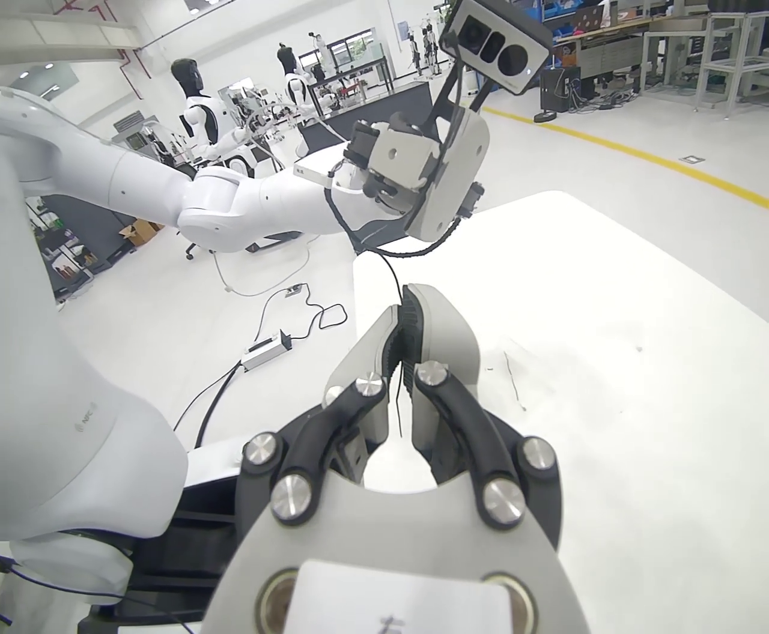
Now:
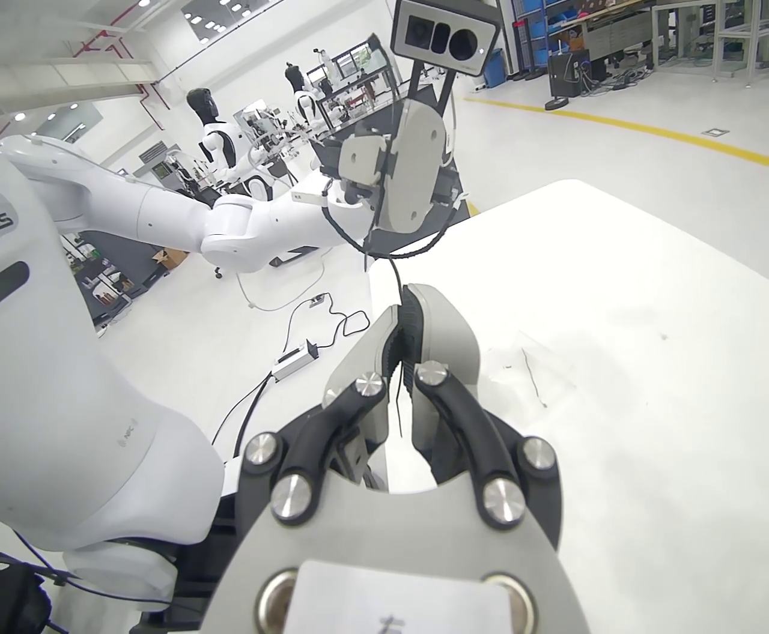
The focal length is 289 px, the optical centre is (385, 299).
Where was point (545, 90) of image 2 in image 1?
[535, 102]
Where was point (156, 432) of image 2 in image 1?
[117, 418]
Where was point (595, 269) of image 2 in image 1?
[577, 279]
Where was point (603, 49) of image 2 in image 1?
[594, 68]
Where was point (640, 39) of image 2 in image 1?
[629, 63]
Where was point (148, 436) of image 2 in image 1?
[108, 422]
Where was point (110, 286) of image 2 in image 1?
[72, 259]
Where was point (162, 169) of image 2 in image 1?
[137, 140]
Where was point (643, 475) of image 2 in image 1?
[616, 480]
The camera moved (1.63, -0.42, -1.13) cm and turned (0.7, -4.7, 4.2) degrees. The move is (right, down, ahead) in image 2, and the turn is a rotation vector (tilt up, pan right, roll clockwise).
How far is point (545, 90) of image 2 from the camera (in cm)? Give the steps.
Same point in image 1: (535, 102)
Lens distortion: too large to triangulate
Depth ~ 376.6 cm
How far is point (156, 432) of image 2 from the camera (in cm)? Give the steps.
Same point in image 1: (117, 418)
Lens distortion: too large to triangulate
Depth ~ 40.7 cm
